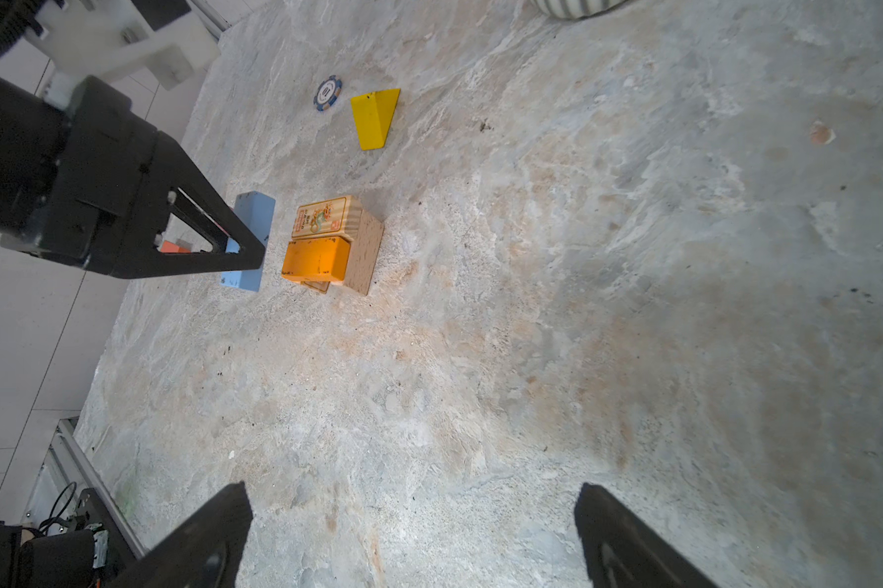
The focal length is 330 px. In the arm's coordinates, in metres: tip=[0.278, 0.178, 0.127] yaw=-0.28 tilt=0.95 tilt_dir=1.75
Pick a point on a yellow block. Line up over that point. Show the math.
Yellow block: at (373, 106)
Spot straight below the gripper: (515, 475)
Error right in the picture ~ -0.083 m
Error up in the picture ~ 0.278 m
Picture right, in the arm's axes = (cos(yaw), sin(yaw)) = (cos(-0.28), sin(-0.28)) = (0.961, -0.276)
Picture up, in the arm's axes = (-sin(yaw), cos(yaw)) = (0.276, 0.961)
Move = error right * picture right + error up * picture up = -0.083 * (0.961, -0.276) + 0.278 * (0.276, 0.961) = (-0.003, 0.290) m
New position = tip + move = (0.278, 0.178) + (-0.003, 0.290) = (0.275, 0.468) m
Length of the move = sqrt((-0.003)**2 + 0.290**2) = 0.290 m
Lined up before moving (within 0.02 m)? 0.290 >= 0.02, so no
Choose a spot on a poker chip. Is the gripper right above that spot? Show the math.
Poker chip: at (330, 87)
Spot straight below the gripper: (515, 475)
Error right in the picture ~ -0.160 m
Error up in the picture ~ 0.370 m
Picture right, in the arm's axes = (cos(yaw), sin(yaw)) = (cos(-0.28), sin(-0.28)) = (0.961, -0.276)
Picture up, in the arm's axes = (-sin(yaw), cos(yaw)) = (0.276, 0.961)
Move = error right * picture right + error up * picture up = -0.160 * (0.961, -0.276) + 0.370 * (0.276, 0.961) = (-0.052, 0.400) m
New position = tip + move = (0.278, 0.178) + (-0.052, 0.400) = (0.226, 0.578) m
Length of the move = sqrt((-0.052)**2 + 0.400**2) = 0.403 m
Lined up (within 0.02 m)? 0.403 >= 0.02, so no
